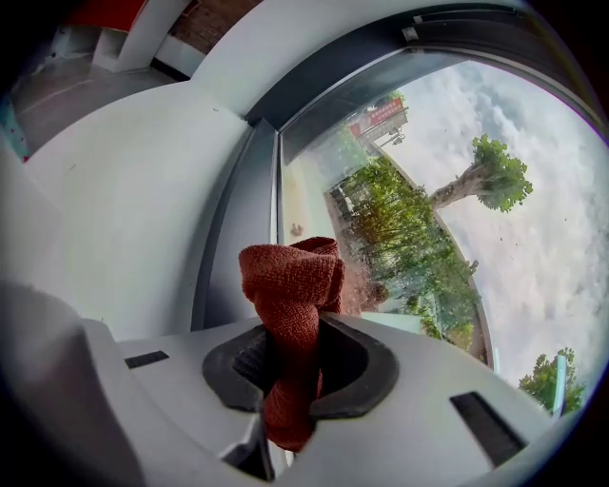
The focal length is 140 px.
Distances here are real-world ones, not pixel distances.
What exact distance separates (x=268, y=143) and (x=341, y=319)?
0.42m

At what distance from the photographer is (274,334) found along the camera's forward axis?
7.6 centimetres

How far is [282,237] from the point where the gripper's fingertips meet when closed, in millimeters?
121

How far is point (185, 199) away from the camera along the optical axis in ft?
0.57

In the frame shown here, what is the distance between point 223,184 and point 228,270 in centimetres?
18.8

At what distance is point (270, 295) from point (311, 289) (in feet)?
0.08

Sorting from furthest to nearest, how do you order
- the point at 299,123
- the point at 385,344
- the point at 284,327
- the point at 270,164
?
the point at 299,123 > the point at 270,164 > the point at 284,327 > the point at 385,344

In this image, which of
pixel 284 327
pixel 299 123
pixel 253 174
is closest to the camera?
pixel 284 327

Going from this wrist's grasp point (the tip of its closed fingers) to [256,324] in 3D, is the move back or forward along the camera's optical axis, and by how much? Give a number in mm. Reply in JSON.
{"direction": "back", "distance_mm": 25}

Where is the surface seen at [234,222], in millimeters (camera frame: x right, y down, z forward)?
(-82, -21, 162)

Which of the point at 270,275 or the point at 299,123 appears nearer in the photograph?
the point at 270,275

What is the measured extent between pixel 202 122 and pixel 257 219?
325 mm

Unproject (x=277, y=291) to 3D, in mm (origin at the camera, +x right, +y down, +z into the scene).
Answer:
(-15, 30, 79)

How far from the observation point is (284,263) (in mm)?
83

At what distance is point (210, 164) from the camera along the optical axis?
23.4 centimetres

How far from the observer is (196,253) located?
0.16 metres

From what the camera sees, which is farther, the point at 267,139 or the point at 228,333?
the point at 267,139

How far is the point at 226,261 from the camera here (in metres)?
0.13

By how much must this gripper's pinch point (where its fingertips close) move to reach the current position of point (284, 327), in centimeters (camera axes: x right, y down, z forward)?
(-0.3, -0.2, -3.1)

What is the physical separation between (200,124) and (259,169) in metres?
0.22

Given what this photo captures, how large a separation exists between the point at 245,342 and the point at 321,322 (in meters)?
0.05

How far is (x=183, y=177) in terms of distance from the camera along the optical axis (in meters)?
0.18

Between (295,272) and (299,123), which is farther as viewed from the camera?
(299,123)

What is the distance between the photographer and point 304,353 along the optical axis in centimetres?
7.4

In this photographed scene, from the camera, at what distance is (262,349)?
0.07 m

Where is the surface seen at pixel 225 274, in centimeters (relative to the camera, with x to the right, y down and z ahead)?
(-7.4, 3.4, 12.7)

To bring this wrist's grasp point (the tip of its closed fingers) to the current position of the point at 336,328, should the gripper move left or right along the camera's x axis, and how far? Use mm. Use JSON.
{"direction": "right", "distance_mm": 26}
